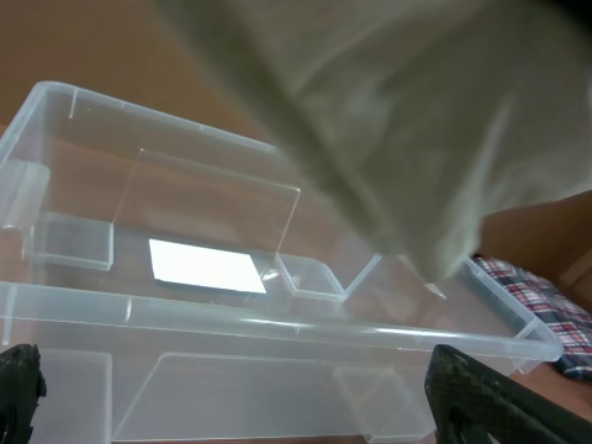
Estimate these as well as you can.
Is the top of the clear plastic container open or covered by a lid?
Open, without a lid

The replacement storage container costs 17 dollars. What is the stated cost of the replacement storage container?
17 dollars

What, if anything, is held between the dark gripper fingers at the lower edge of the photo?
Nothing appears to be held between the gripper fingers.

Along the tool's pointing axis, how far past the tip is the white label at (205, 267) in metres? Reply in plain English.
About 0.291 meters along the axis.

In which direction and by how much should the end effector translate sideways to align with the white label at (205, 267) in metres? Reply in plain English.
0.033 meters to the left to line up with the white label at (205, 267).

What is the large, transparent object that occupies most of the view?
It is a clear plastic storage bin.

